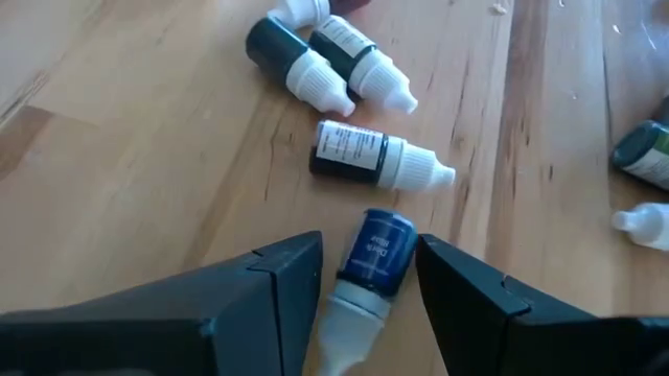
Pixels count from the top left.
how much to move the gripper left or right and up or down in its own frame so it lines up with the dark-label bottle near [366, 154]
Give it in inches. 0.1 in to the left, 1.1 in up.
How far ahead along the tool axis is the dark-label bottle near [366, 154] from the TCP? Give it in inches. 0.3 in.
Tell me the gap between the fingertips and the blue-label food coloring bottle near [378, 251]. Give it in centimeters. 1.4 cm.
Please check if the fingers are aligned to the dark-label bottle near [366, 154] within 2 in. Yes.
